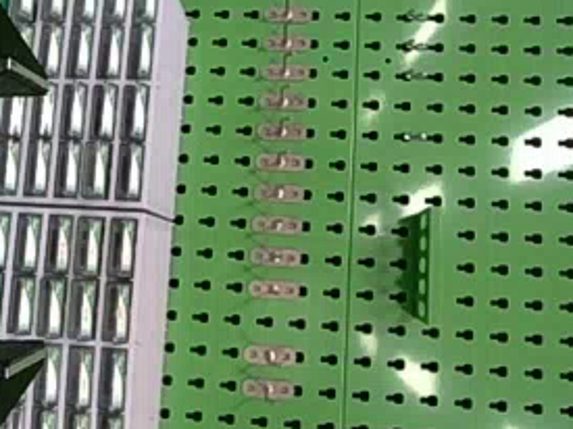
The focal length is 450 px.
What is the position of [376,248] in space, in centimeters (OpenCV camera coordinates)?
(13.6, 5.3, 70.9)

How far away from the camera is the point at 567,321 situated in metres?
0.701

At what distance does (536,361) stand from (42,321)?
27.36 inches

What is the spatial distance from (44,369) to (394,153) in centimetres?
58.4

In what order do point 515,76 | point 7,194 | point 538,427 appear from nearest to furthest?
point 7,194 → point 538,427 → point 515,76

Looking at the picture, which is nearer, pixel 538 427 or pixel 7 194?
pixel 7 194

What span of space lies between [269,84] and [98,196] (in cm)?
33.6

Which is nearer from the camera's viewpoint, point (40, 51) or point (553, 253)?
point (40, 51)

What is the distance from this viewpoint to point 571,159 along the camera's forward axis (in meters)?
0.728

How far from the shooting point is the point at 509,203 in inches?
28.33

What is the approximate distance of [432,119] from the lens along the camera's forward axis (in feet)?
2.404

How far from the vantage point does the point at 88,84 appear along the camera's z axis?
1.885 feet

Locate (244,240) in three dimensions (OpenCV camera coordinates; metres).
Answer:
(-0.067, 0.041, 0.707)

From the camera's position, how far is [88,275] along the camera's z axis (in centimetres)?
53.3

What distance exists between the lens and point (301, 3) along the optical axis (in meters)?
0.753

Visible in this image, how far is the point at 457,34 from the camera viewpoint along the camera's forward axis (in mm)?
749

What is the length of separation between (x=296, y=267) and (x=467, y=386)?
1.005ft

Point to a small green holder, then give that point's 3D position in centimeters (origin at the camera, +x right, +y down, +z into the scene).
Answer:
(419, 267), at (19.2, 7.8, 67.4)
